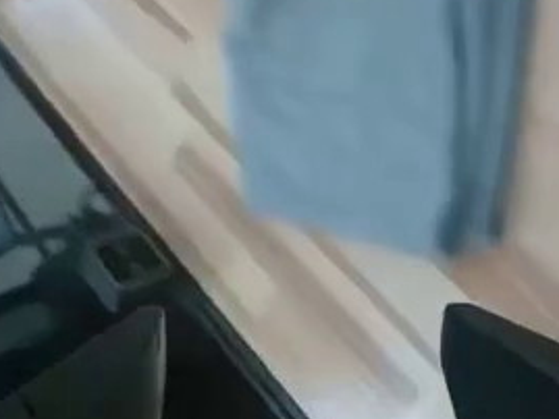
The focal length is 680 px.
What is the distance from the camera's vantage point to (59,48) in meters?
0.515

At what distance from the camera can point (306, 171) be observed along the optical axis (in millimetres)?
351

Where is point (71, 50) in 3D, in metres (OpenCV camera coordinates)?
(-0.159, -0.121, 0.505)

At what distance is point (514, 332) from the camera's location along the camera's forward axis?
0.094 metres

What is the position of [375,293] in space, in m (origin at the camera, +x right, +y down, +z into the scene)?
(0.050, 0.044, 0.359)

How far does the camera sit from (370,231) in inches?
13.02

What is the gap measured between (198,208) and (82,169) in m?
0.143

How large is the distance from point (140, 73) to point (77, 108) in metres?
0.089

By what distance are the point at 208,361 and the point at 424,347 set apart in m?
0.177

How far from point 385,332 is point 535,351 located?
0.278 m

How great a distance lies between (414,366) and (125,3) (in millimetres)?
297

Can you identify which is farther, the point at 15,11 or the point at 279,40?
the point at 15,11

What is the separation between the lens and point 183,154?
439 mm

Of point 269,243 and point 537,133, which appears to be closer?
point 537,133

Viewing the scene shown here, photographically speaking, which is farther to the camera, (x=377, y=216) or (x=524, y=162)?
(x=377, y=216)

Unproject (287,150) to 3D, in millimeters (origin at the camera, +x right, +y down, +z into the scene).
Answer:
(4, -31, 358)

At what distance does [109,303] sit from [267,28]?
20.7 cm

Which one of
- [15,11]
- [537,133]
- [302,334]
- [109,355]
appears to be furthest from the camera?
[15,11]

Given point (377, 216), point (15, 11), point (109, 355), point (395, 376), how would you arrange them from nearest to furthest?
point (109, 355)
point (377, 216)
point (395, 376)
point (15, 11)

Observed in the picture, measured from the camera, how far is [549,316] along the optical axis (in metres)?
0.297

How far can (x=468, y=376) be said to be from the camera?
0.097m

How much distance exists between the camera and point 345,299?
0.373 meters

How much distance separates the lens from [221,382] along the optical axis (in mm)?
463
